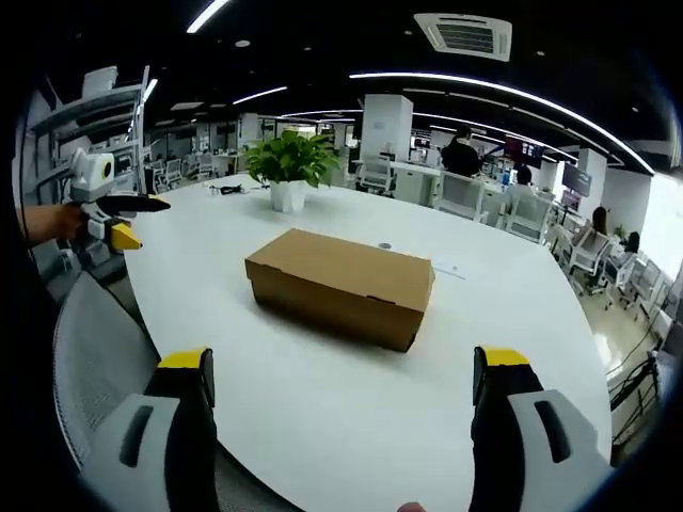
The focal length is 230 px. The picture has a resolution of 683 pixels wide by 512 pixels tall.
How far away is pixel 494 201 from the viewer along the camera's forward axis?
7.757 ft

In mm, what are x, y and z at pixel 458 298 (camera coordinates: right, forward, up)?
(256, 446, -101)

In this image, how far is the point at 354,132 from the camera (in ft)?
19.123

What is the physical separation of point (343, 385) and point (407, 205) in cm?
98.5

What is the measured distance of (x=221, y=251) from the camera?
1.862ft

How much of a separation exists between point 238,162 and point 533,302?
233.01 inches

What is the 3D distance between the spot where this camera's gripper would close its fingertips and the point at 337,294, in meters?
0.188

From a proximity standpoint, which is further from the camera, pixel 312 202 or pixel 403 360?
pixel 312 202

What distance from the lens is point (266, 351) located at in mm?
305

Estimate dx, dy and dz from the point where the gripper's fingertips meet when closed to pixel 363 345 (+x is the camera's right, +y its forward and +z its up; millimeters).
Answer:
(21, 205, -91)

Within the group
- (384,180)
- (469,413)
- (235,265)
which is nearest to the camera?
(469,413)

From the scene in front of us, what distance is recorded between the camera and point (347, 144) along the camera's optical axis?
6089 mm

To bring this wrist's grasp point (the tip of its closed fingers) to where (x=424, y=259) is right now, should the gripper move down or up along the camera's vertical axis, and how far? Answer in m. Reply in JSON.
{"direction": "up", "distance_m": 0.042}

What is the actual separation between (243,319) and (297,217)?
535 mm

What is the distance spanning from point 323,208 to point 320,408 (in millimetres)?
810

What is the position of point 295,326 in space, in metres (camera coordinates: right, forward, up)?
(-0.080, 0.358, -0.125)

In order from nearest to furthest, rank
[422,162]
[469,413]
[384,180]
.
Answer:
[469,413]
[384,180]
[422,162]

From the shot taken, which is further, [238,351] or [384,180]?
[384,180]

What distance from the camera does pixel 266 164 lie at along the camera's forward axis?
784mm

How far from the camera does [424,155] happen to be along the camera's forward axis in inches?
202.60

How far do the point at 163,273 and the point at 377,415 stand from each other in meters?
0.569

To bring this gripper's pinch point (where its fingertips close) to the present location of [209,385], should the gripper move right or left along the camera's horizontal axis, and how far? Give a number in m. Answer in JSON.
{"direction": "left", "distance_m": 0.072}

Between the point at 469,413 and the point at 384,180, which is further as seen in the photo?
the point at 384,180

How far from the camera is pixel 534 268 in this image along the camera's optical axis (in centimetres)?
58.4

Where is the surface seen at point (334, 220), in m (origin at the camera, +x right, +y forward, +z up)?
(-0.030, 0.820, 0.118)

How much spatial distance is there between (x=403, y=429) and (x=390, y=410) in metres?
0.034

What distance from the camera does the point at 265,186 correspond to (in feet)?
4.239
